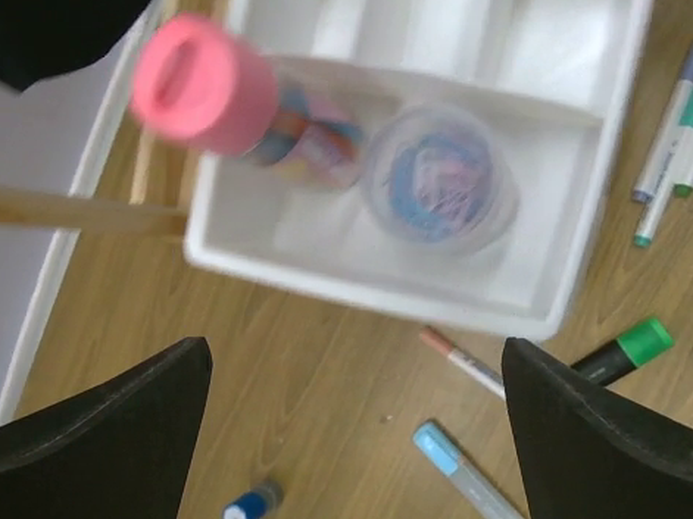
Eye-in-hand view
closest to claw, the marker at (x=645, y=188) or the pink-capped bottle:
The pink-capped bottle
